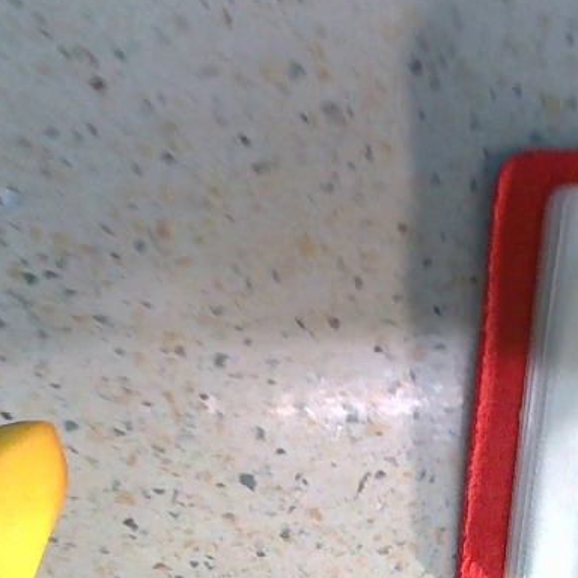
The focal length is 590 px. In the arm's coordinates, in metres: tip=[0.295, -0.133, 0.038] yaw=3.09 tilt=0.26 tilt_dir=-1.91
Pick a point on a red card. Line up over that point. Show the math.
Red card: at (532, 175)
Spot straight below the gripper: (341, 378)
Error right in the picture ≈ 0.035 m
Error up in the picture ≈ 0.042 m
Picture right, in the arm's axes = (cos(yaw), sin(yaw)) = (cos(3.09), sin(3.09)) = (-0.999, 0.052)
Picture up, in the arm's axes = (-sin(yaw), cos(yaw)) = (-0.052, -0.999)
Move = error right * picture right + error up * picture up = 0.035 * (-0.999, 0.052) + 0.042 * (-0.052, -0.999) = (-0.037, -0.040) m
Target = tip + move = (0.295, -0.133) + (-0.037, -0.040) = (0.258, -0.173) m
Distance to move = sqrt((-0.037)^2 + (-0.040)^2) = 0.054 m
Lined up before the move (within 0.02 m)? 0.054 >= 0.02, so no
